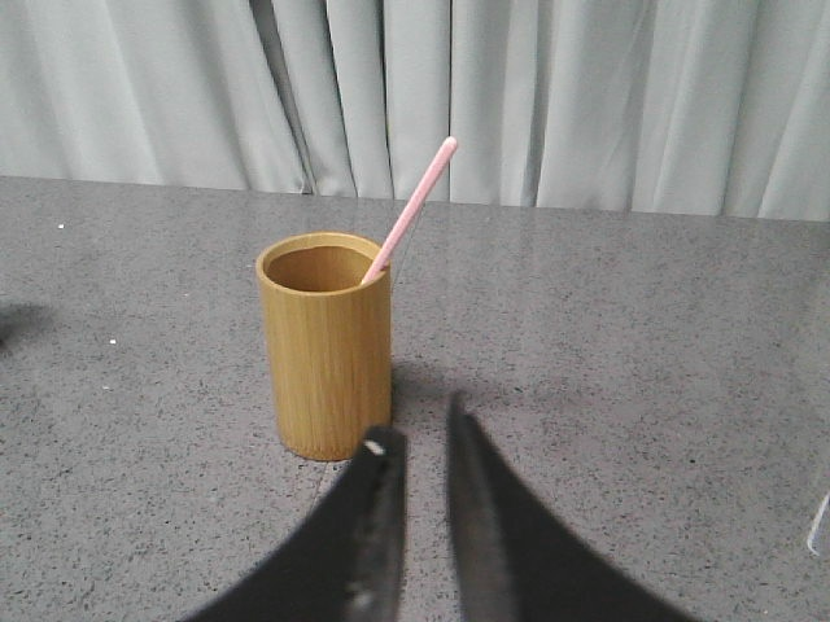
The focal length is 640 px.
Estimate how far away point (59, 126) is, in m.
0.846
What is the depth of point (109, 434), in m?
0.449
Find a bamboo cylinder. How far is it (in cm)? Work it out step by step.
Position in the image: (327, 323)
Edges: (268, 353), (389, 337)
Size in the image = √((389 - 268)² + (353 - 337)²) = 122 px
Actual size ≈ 7.5 cm
Depth = focal length · actual size / size in the image = 640 · 7.5 / 122 = 39.3 cm
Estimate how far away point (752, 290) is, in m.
0.614
